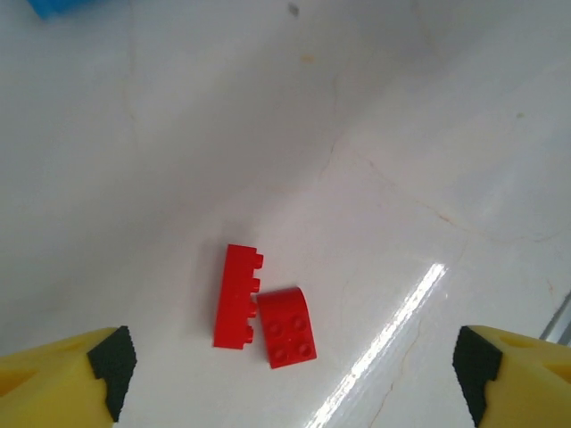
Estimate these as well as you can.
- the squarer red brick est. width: 32 millimetres
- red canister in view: no
